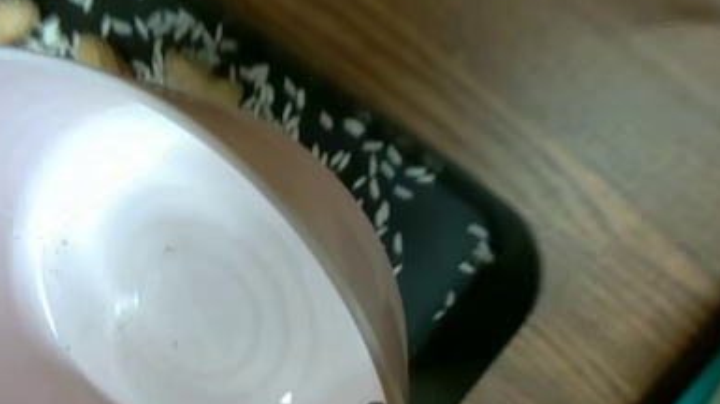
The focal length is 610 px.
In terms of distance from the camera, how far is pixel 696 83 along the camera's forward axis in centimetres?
19.6

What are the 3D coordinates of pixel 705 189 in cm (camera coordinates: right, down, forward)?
(12.0, -0.4, 20.1)

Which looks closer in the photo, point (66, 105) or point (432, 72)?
point (66, 105)

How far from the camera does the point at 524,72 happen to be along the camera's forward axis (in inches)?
7.92

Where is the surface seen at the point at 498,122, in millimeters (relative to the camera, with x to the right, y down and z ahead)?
(47, -27, 205)

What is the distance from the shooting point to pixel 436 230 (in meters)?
0.210

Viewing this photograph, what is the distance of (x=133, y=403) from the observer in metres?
0.151

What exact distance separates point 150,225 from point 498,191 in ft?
0.385

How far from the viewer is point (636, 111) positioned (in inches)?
7.85

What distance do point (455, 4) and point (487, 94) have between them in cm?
3.1

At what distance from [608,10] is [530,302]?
103 mm

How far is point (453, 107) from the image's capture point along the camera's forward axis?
0.674 ft

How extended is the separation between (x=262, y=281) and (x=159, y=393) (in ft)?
0.136

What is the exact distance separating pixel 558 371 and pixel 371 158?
0.104 m

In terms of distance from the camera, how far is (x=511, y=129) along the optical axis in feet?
0.672

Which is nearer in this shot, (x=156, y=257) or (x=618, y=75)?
(x=156, y=257)

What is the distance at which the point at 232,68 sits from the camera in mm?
208

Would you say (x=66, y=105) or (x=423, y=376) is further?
(x=423, y=376)

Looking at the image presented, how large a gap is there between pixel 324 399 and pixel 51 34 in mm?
157

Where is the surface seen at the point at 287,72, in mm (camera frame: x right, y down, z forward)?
(-24, -43, 206)

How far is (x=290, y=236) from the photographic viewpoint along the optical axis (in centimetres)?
13.1
